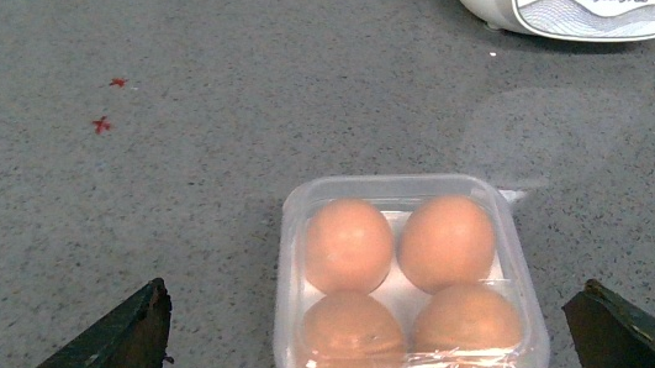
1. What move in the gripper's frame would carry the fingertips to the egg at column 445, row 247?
1.6 in right / 2.0 in down / 3.5 in forward
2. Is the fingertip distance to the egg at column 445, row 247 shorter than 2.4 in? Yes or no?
no
